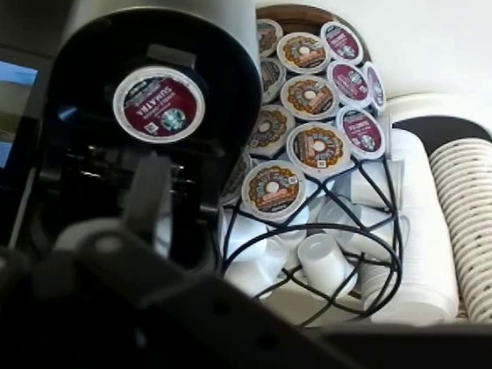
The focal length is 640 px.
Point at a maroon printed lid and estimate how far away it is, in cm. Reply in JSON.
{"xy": [159, 104], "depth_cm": 34.9}
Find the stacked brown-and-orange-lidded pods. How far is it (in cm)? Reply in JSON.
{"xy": [318, 147], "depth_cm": 49.7}
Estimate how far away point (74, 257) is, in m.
0.112
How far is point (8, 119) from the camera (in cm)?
39.4
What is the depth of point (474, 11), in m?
0.652
